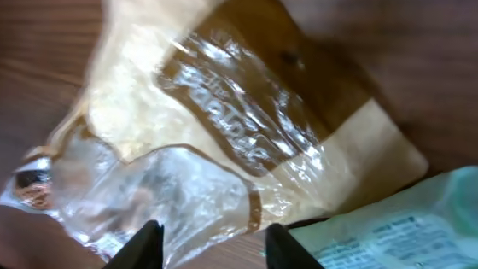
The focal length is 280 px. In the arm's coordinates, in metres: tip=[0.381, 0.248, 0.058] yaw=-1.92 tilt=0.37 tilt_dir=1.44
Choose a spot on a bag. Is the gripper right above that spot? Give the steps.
Bag: at (223, 138)
Spot straight below the gripper: (256, 165)
Offset right in the image ≈ -0.017 m
Offset up in the image ≈ 0.012 m
Image right, in the arm's axes = (cos(yaw), sin(yaw)) = (cos(-1.92), sin(-1.92)) = (-0.342, -0.940)
Image up, in the arm's axes = (-sin(yaw), cos(yaw)) = (0.940, -0.342)
Move = offset right · image right + offset up · image up = -0.017 · (-0.342, -0.940) + 0.012 · (0.940, -0.342) = (0.017, 0.012) m
Goal = tip + move = (0.381, 0.248) + (0.017, 0.012) = (0.398, 0.260) m
Length of the move = √(0.017² + 0.012²) = 0.021 m
Lined up (within 0.02 m)? 0.021 ≥ 0.02, so no
